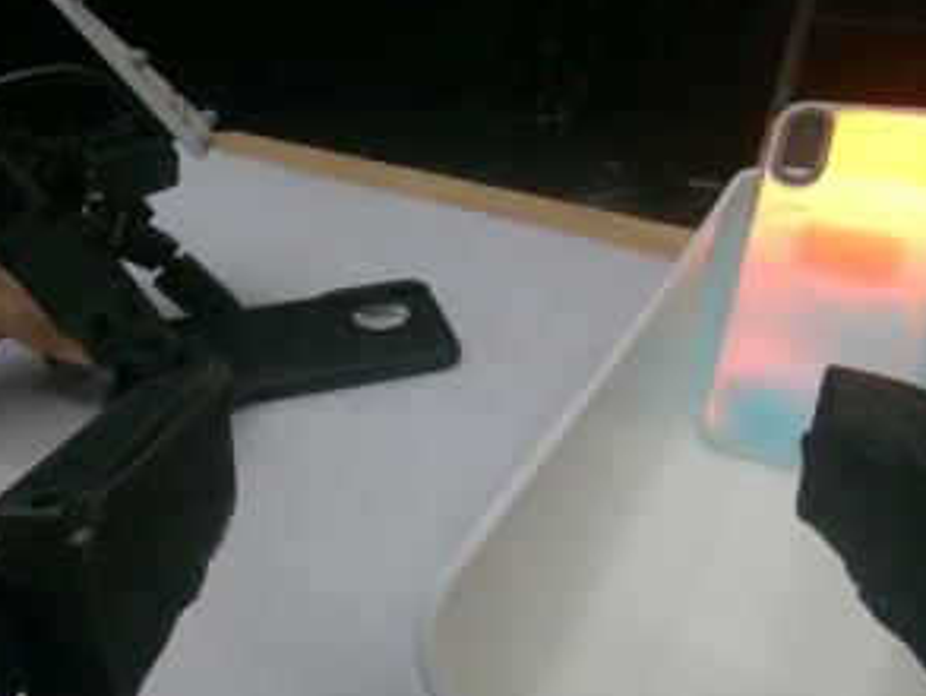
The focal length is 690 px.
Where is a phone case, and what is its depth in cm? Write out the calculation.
Pixel: (870, 166)
Edges: (792, 467), (882, 108)
Apparent size = sqrt((882 - 792)^2 + (467 - 108)^2) = 370 px
Actual size: about 14.4 cm
Distance = focal length * actual size / apparent size = 690 * 14.4 / 370 = 26.9 cm
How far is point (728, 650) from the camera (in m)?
0.209
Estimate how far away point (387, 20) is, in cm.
148.3
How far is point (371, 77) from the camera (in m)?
1.571
